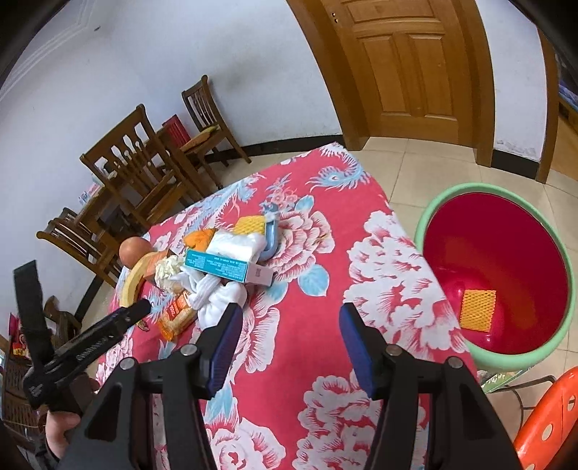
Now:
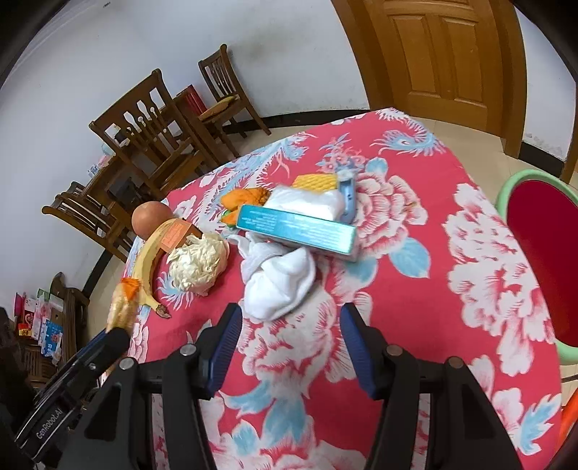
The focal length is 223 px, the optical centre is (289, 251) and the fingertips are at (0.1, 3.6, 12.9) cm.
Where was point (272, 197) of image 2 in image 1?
[213, 241]
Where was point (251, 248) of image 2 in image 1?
[201, 279]
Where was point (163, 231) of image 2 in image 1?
[144, 262]
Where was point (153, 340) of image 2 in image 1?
[136, 349]
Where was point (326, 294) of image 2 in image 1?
[250, 309]
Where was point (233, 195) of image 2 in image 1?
[192, 236]
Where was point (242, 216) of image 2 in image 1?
[187, 258]
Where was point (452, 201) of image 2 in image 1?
[361, 229]
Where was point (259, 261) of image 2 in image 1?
[204, 289]
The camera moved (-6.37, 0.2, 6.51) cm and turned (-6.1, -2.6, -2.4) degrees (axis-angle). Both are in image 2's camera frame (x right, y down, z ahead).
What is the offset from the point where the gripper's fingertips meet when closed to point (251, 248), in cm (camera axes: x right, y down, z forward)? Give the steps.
Same point in image 1: (201, 279)
Lens distortion: too large to triangulate
Depth by eye ~ 17.4 cm
Right of the camera = (x - centre x) * depth / focal length = (251 - 289) * 17.4 / 223 = -3.0 cm
Down from the camera = (y - centre y) * depth / focal length = (248 - 251) * 17.4 / 223 = -0.2 cm
Offset = (right, down, depth) - fingertips = (-3.0, -0.2, 17.4) - (0.1, 3.6, 12.9) = (-3.1, -3.8, 4.5) cm
Would closing now pinch that exact spot? no
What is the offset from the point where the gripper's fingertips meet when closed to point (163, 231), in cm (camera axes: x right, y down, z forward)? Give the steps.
Same point in image 1: (144, 262)
Lens distortion: too large to triangulate
Depth by eye ~ 29.3 cm
Right of the camera ~ -18.9 cm
Down from the camera ~ -3.0 cm
Offset = (right, down, depth) - fingertips = (-18.9, -3.0, 29.3) - (0.1, 3.6, 12.9) = (-19.0, -6.6, 16.4) cm
Would closing now pinch that exact spot? no
